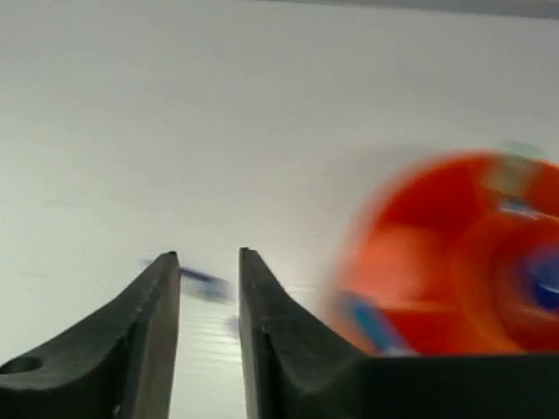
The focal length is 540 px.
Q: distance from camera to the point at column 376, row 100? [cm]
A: The camera is 38.8 cm from the point at column 376, row 100.
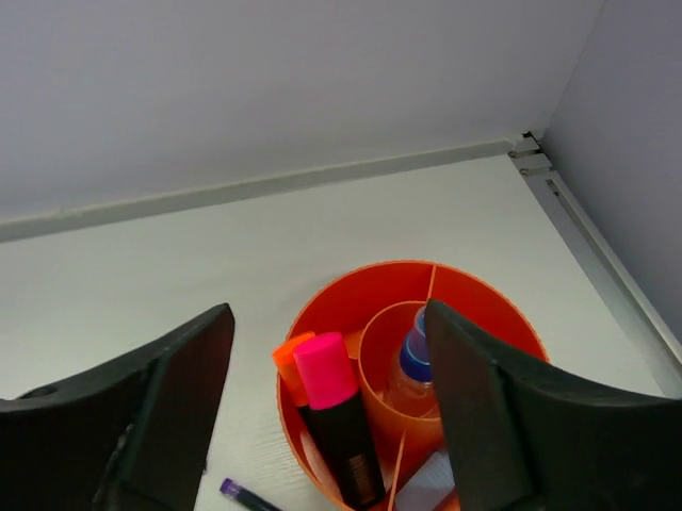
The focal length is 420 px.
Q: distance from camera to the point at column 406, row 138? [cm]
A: The camera is 46.0 cm from the point at column 406, row 138.
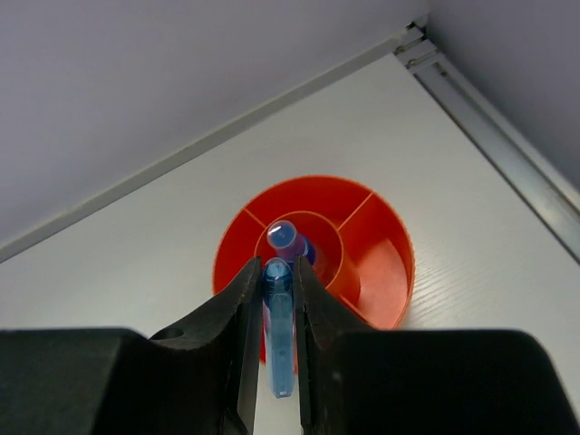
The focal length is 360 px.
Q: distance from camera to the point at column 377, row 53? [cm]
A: The camera is 45.8 cm from the point at column 377, row 53.
